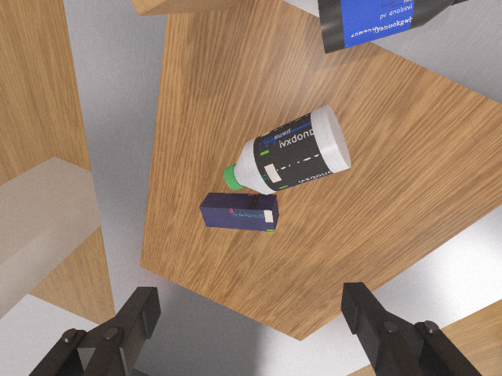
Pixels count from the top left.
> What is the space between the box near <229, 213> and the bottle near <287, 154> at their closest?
about 31 millimetres
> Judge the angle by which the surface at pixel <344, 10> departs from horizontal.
about 10 deg
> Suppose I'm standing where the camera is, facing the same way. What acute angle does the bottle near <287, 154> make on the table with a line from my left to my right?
about 32 deg
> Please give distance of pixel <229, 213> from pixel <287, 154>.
about 136 millimetres
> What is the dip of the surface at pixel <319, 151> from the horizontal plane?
about 11 deg
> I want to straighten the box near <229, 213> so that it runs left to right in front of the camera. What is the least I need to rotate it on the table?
about 9 deg
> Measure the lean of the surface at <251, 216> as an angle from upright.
about 90 deg
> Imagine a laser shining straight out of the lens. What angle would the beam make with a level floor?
about 51 deg
